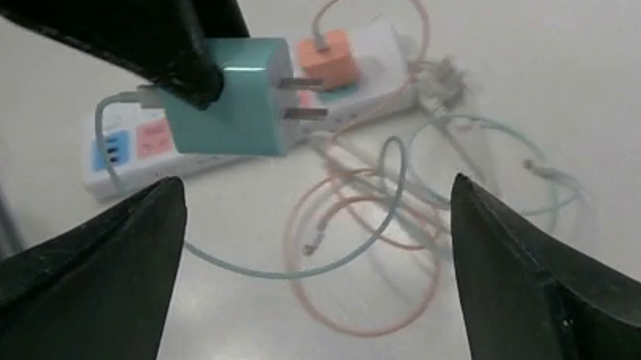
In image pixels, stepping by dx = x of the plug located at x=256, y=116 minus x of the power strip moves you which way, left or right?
Right.
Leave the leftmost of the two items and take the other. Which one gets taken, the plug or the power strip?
The plug.
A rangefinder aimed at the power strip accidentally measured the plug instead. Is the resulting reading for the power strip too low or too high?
Too low.
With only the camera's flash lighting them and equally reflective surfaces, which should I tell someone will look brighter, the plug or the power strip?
The plug.
